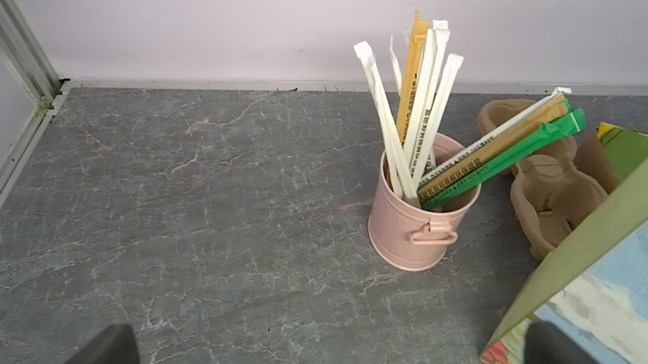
Q: If we only count the gripper's forward direction, how far is the brown pulp cup carrier at (542, 199) from the fingertips?
A: 311 mm
Q: What is the lateral distance, with direction, from the gripper tips to the brown pulp cup carrier at (542, 199)?
A: Right: 263 mm
